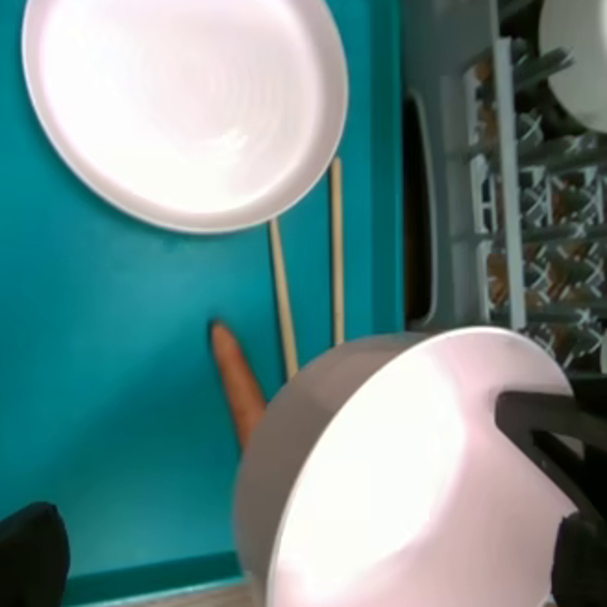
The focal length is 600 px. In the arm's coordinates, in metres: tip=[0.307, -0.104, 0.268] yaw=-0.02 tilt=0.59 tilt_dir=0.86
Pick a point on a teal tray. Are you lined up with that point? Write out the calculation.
Teal tray: at (41, 302)
Where the gripper would land: (124, 370)
Error right in the picture ≈ -0.045 m
Error up in the picture ≈ 0.039 m
Picture right, in the arm's axes = (cos(yaw), sin(yaw)) = (cos(-0.02), sin(-0.02)) = (1.000, -0.020)
Picture up, in the arm's axes = (-sin(yaw), cos(yaw)) = (0.020, 1.000)
Move = error right * picture right + error up * picture up = -0.045 * (1.000, -0.020) + 0.039 * (0.020, 1.000) = (-0.044, 0.040) m
Goal = tip + move = (0.307, -0.104) + (-0.044, 0.040) = (0.263, -0.064) m
Distance to move = sqrt((-0.044)^2 + 0.040^2) = 0.059 m
Lined up (within 0.02 m)? 0.059 >= 0.02, so no
